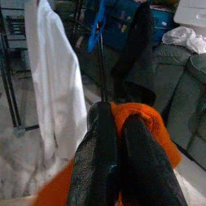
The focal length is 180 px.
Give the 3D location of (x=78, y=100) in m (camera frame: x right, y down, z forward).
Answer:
(-0.058, -0.006, 0.413)

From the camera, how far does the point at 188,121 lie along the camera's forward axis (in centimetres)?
89.3

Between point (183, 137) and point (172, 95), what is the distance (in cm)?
23.6

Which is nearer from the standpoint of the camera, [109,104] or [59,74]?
[109,104]

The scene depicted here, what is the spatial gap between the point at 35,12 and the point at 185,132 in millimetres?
875

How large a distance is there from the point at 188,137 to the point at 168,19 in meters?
0.653

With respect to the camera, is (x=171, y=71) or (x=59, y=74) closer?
(x=59, y=74)

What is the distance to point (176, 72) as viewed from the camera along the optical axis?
2.908ft

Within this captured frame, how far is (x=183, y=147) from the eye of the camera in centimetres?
96.0

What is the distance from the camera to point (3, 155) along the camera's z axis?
0.860 meters

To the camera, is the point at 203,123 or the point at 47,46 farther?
the point at 203,123

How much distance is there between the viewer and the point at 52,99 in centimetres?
48.6

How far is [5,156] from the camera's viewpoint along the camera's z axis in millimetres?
856

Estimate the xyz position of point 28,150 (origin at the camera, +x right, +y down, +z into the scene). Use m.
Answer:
(-0.389, 0.248, 0.905)

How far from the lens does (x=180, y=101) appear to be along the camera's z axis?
2.980ft

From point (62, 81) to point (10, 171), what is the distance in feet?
2.031

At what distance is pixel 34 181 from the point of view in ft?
2.574
